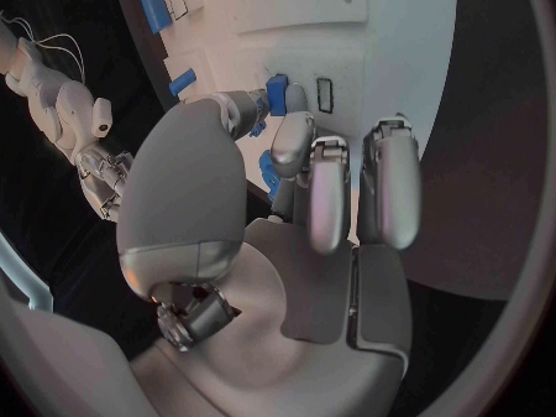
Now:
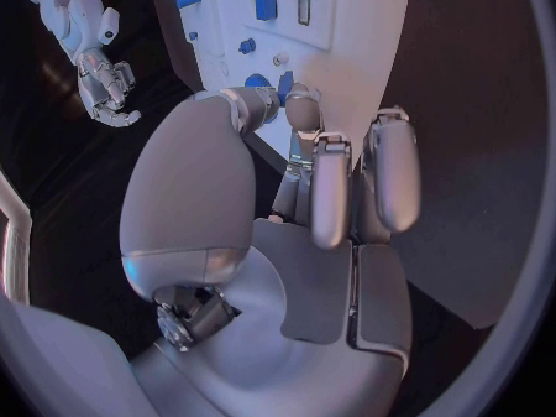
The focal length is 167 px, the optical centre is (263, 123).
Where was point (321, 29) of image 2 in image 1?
[348, 117]
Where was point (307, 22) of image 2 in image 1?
[329, 111]
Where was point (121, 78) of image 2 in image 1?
[125, 171]
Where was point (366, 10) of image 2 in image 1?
[397, 92]
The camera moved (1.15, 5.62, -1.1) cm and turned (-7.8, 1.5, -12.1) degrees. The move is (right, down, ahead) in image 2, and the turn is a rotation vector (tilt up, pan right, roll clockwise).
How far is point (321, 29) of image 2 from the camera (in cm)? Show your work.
Match in image 1: (348, 117)
Lens distortion: too large to triangulate
Estimated depth ≈ 12.5 cm
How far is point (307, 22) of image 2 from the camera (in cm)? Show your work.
Match in image 1: (329, 111)
Lens distortion: too large to triangulate
Estimated depth ≈ 13.2 cm
